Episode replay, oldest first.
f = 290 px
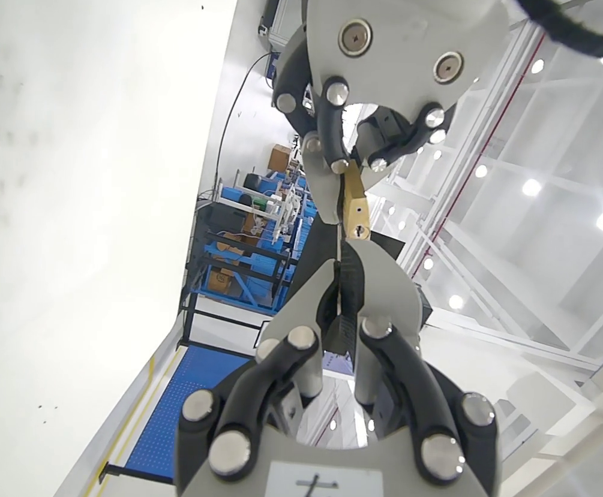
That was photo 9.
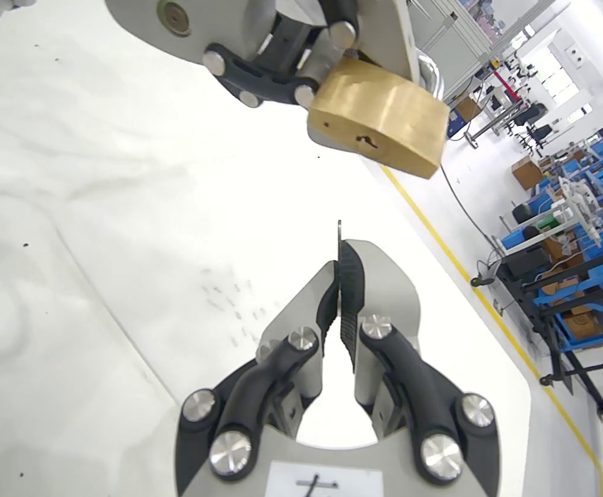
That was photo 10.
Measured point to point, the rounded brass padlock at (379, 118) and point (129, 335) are 0.7 ft apart.
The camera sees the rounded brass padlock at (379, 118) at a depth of 0.3 ft.
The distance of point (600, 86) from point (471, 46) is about 11.9 ft.
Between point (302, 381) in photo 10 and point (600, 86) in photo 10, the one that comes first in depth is point (302, 381) in photo 10.
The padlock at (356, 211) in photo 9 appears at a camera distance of 0.5 ft.
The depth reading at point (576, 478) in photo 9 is 10.0 ft.
